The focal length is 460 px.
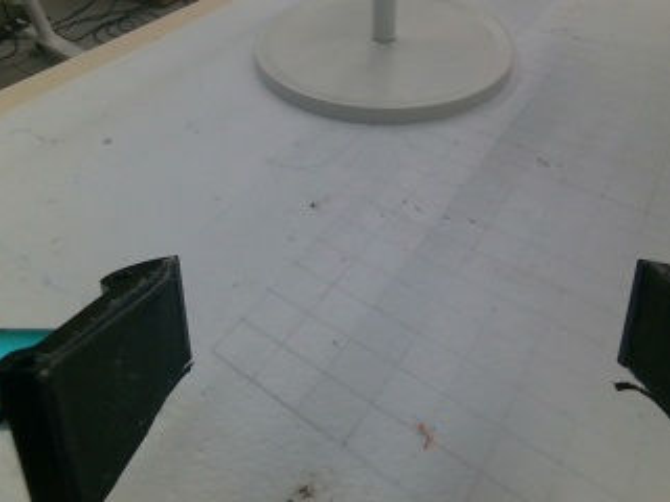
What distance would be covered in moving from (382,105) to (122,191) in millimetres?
173

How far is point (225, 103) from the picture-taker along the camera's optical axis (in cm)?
33.7

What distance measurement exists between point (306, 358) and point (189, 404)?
50 mm

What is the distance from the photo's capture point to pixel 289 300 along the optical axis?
0.22 metres

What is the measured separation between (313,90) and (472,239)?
0.16 meters

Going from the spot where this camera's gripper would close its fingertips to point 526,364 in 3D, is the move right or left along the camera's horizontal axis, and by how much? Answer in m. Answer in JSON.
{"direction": "right", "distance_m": 0.066}

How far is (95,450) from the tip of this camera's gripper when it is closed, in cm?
7.1

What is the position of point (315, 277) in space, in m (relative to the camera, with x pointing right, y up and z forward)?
(-0.010, -0.013, 0.226)

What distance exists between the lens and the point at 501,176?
272mm

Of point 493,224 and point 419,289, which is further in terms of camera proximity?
point 493,224

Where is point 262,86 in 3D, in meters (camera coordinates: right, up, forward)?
(-0.055, 0.126, 0.350)

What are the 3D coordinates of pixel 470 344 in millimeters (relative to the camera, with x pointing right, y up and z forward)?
(60, -41, 197)

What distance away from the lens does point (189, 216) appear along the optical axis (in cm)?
25.8

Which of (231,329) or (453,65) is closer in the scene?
(231,329)

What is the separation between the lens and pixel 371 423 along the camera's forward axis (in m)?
0.18

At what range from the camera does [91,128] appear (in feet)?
1.05

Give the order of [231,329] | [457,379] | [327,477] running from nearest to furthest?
1. [327,477]
2. [457,379]
3. [231,329]

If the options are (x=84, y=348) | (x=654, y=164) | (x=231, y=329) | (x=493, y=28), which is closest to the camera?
(x=84, y=348)

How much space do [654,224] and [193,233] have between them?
25.3cm

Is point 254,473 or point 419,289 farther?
point 419,289

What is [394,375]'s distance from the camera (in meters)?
0.19

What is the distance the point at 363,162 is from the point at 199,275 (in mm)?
122

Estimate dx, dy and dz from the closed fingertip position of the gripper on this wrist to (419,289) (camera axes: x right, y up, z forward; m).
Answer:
(0.026, -0.011, 0.105)

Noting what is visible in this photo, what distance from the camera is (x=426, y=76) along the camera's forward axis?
335 mm

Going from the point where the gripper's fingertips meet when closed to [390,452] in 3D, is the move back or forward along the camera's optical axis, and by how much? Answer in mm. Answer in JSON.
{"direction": "forward", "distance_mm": 56}

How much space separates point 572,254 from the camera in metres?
0.23

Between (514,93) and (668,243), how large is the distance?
0.16 metres
